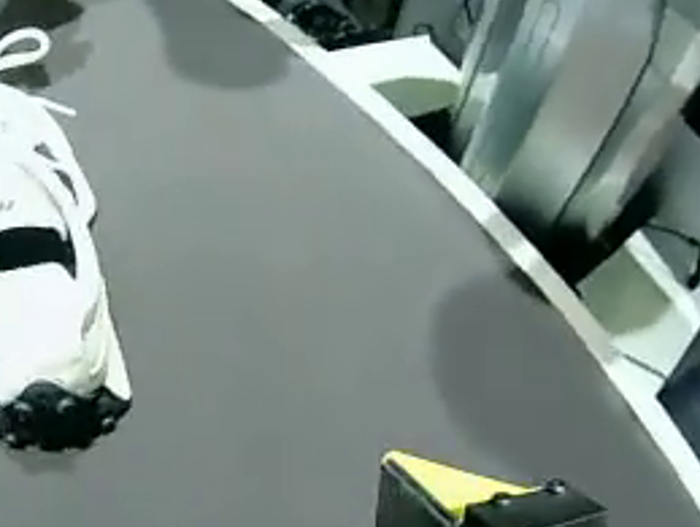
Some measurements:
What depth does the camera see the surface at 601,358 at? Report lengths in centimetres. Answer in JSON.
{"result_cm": 44.8}
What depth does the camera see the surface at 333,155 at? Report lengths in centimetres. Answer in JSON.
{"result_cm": 50.3}
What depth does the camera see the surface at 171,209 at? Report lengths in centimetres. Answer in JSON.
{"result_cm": 40.9}
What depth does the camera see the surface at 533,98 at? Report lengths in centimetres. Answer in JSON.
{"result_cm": 71.2}
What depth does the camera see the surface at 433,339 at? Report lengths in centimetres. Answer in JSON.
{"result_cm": 40.4}
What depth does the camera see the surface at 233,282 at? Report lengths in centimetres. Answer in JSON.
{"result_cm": 38.4}
